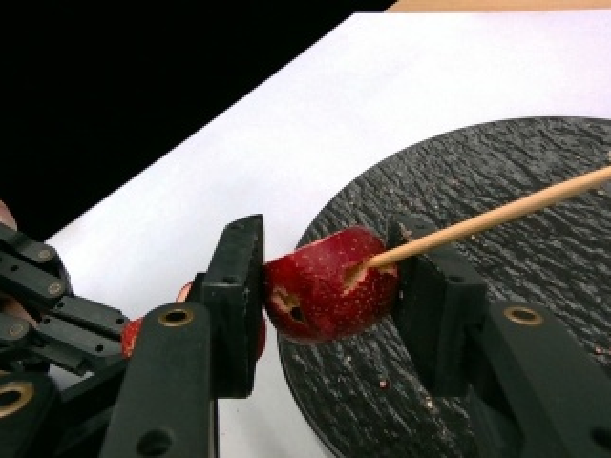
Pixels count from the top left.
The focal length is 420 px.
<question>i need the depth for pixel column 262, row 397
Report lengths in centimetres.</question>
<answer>21.5</answer>
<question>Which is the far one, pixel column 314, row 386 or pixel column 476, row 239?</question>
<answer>pixel column 476, row 239</answer>
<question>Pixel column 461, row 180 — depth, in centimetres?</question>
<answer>23.9</answer>
